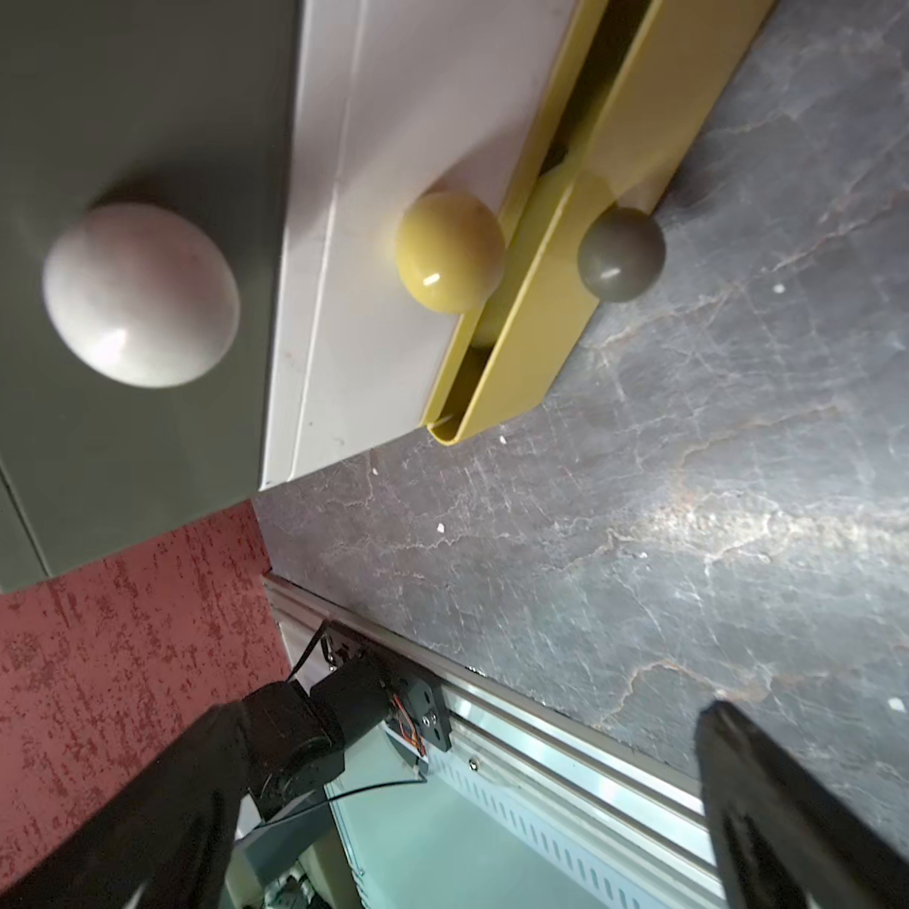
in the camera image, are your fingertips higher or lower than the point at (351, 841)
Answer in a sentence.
The fingertips are higher in the camera image.

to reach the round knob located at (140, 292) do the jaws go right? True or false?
False.

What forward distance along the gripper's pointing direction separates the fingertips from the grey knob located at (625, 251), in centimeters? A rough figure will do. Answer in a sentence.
The along-axis distance from the fingertips to the grey knob located at (625, 251) works out to 11 cm.

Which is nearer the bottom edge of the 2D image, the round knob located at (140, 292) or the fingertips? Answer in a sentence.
The fingertips are closer to the bottom edge than the round knob located at (140, 292).

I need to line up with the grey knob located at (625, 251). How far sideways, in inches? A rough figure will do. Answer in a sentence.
Relative to the jaws, the side-to-side position of the grey knob located at (625, 251) is 2 in right.

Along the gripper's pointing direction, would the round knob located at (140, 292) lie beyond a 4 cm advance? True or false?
False.

